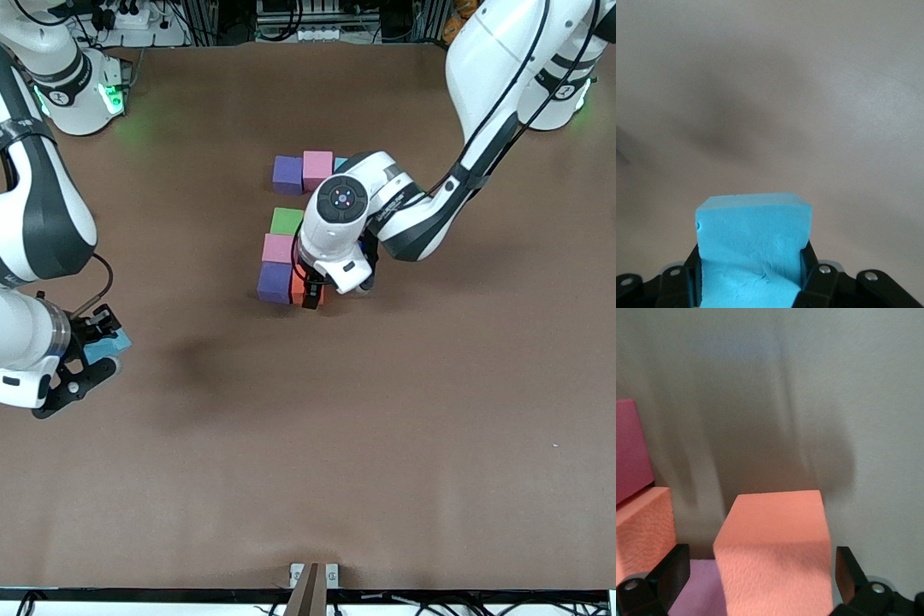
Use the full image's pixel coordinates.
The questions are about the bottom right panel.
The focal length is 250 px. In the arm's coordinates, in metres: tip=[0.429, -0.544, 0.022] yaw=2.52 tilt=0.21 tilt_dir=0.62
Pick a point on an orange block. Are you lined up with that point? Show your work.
Orange block: at (773, 555)
Spot straight below the gripper: (763, 558)
Offset right in the image ≈ 0.010 m
Offset up in the image ≈ 0.031 m
Image right, in the arm's axes = (cos(yaw), sin(yaw)) = (cos(2.52), sin(2.52)) = (-0.813, 0.582)
Image up, in the arm's axes = (-sin(yaw), cos(yaw)) = (-0.582, -0.813)
Move = offset right * image right + offset up * image up = 0.010 * (-0.813, 0.582) + 0.031 * (-0.582, -0.813) = (-0.026, -0.019) m
Goal = tip + move = (0.429, -0.544) + (-0.026, -0.019) = (0.403, -0.563) m
Length of the move = sqrt((-0.026)^2 + (-0.019)^2) = 0.032 m
Lined up (within 0.02 m)? 0.032 >= 0.02, so no
